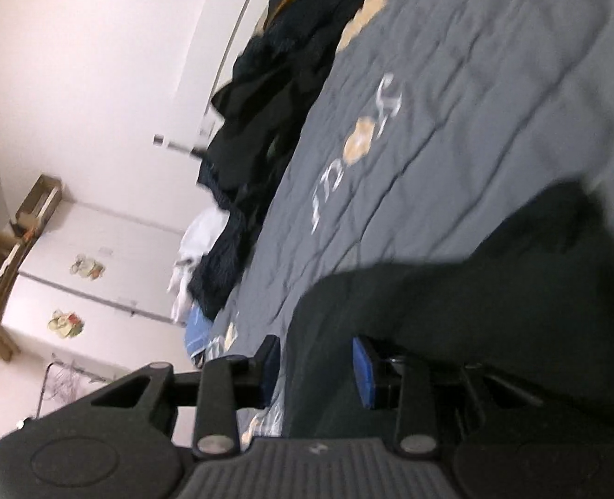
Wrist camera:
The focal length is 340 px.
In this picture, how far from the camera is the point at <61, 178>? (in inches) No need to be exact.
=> 83 inches
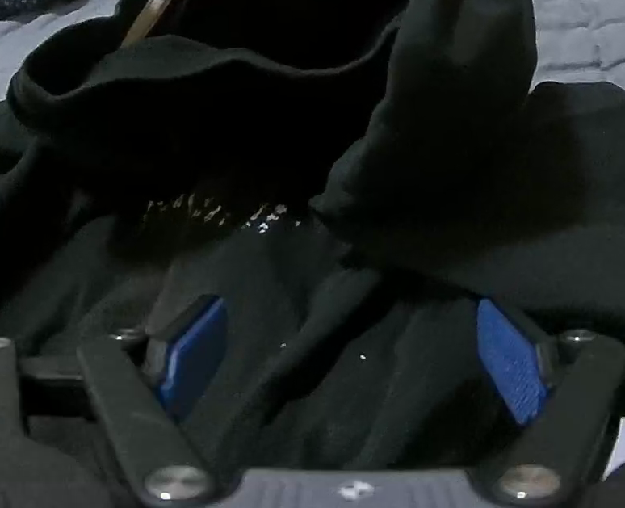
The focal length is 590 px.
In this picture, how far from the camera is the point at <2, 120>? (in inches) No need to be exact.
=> 14 inches
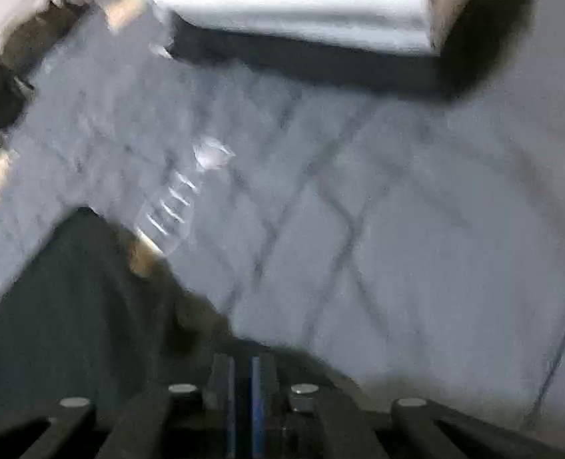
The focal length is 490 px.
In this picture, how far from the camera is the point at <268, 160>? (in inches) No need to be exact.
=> 13 inches
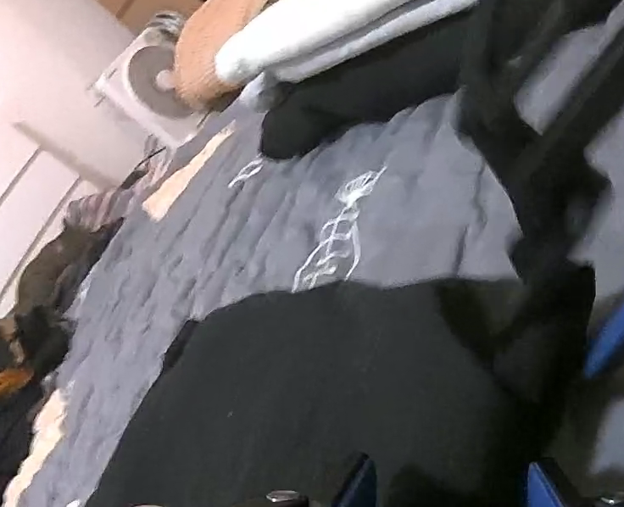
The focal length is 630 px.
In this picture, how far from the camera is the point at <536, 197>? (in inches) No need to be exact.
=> 5 inches
